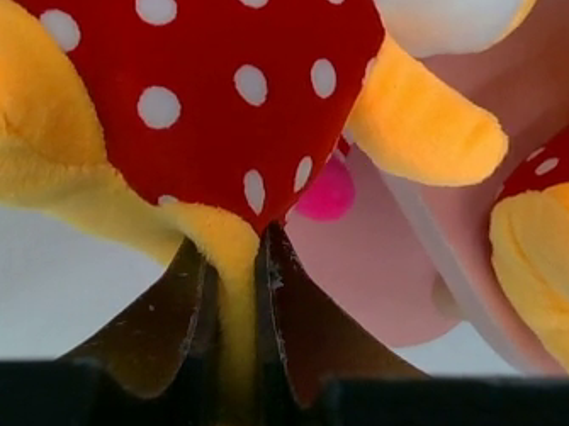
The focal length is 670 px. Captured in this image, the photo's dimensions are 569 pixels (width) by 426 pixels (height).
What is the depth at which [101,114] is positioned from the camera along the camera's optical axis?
0.114m

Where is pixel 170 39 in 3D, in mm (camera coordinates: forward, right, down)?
(118, -21, -31)

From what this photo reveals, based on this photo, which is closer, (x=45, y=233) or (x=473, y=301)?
(x=473, y=301)

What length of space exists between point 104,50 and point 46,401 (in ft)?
0.295

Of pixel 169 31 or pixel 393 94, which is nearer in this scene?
pixel 169 31

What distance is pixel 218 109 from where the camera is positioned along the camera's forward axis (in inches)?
4.79

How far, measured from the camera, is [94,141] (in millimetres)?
113

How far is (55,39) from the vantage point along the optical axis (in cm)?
11.0

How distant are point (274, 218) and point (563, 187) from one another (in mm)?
116

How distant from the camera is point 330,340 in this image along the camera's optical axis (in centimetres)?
8.5

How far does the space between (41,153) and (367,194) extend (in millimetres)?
338

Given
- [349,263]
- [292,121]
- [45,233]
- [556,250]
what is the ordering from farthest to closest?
[349,263] → [45,233] → [556,250] → [292,121]

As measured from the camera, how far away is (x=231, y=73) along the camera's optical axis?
0.123 metres

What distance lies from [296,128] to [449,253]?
0.463ft

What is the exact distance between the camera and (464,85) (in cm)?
25.8

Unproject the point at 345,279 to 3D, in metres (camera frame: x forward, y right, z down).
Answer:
(0.423, 0.038, 0.040)

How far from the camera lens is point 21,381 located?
0.114ft

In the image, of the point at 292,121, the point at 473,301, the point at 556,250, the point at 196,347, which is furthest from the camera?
the point at 473,301

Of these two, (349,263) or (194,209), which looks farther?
(349,263)

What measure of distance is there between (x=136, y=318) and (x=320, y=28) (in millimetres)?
75

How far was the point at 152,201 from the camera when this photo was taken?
120 mm

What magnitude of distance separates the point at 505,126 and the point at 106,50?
0.194 m

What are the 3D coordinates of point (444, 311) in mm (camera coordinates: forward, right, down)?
(447, 104, 63)
